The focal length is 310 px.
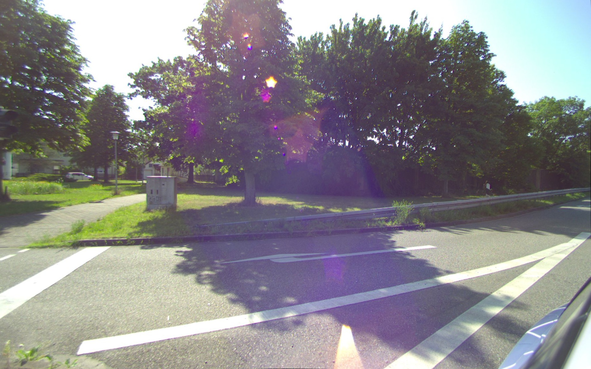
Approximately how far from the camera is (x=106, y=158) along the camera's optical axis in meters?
35.6

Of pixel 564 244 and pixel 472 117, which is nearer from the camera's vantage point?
pixel 564 244

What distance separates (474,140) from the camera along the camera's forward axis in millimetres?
19341

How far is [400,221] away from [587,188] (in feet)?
108

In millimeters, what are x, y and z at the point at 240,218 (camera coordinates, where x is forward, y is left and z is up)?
(9675, 1623, -1153)

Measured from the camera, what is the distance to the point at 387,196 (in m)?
22.0

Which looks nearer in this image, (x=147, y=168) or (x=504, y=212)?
(x=504, y=212)

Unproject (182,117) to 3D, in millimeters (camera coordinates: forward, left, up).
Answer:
(11395, 4071, 2272)

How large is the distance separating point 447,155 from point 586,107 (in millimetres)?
27169

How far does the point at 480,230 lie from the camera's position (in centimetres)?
928

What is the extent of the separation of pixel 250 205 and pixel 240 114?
4.01 meters

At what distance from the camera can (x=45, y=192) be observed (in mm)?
19260

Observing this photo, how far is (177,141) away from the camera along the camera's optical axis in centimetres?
1266

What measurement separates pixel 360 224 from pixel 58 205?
12.4m

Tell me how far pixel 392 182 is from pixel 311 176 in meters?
6.62

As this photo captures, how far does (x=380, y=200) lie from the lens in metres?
17.3

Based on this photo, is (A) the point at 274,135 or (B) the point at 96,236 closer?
(B) the point at 96,236

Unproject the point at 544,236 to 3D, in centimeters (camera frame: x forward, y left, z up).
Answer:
(819, -678, -143)

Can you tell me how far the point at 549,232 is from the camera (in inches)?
346

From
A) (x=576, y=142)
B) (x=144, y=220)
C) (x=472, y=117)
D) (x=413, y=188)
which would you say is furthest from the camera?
(x=576, y=142)

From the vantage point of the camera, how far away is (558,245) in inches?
275

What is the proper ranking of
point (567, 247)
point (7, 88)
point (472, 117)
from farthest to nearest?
point (472, 117) → point (7, 88) → point (567, 247)

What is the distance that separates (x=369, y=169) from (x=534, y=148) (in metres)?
13.6
